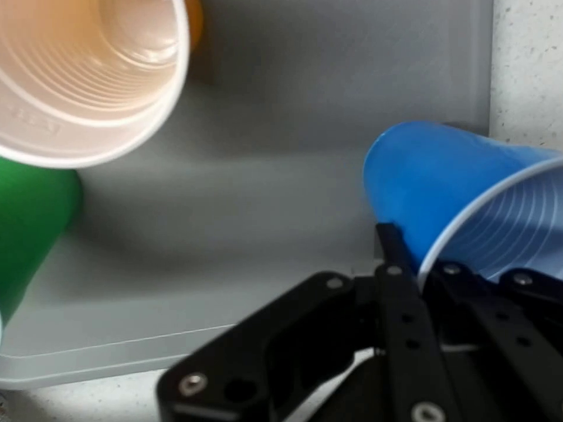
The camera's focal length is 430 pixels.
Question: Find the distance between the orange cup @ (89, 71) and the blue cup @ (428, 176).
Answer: Just about 16.6cm.

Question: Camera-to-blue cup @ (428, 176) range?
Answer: 15.7cm, roughly.

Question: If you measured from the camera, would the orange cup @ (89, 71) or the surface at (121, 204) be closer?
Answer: I'd say the orange cup @ (89, 71).

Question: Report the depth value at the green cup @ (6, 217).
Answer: It's about 20.9cm away.

